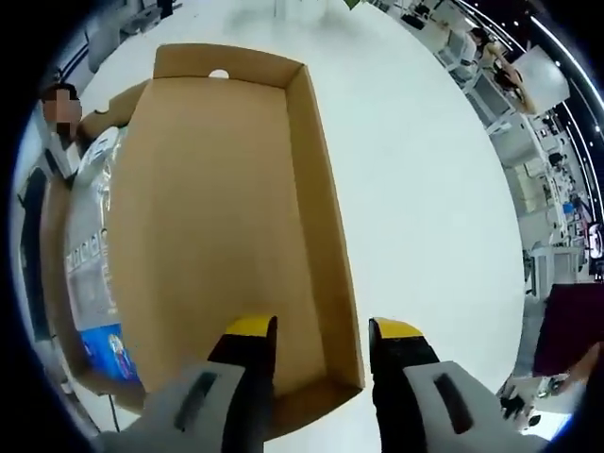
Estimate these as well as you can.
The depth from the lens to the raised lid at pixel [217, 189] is 12.5 centimeters.
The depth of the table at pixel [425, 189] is 23.8 centimeters.
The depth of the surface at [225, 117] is 13.4 centimeters.
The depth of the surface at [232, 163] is 13.4 centimeters.
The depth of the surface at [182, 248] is 9.7 centimeters.
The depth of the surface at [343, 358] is 12.4 centimeters.
